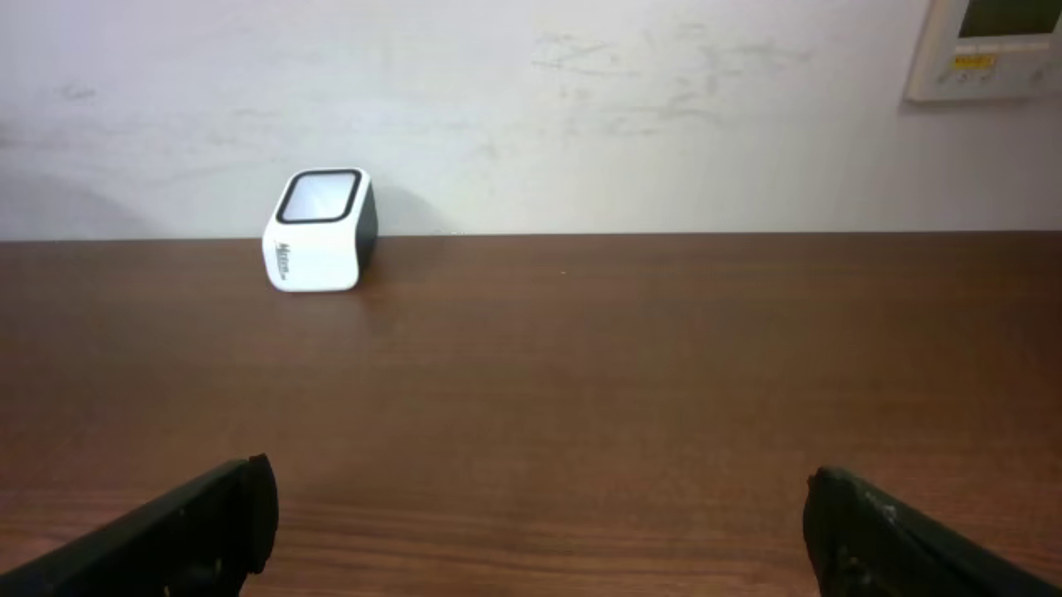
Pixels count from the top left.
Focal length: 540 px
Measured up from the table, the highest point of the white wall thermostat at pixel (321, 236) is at 86mm.
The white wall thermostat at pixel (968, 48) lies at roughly 511mm from the camera.
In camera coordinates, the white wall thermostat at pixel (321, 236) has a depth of 501mm.
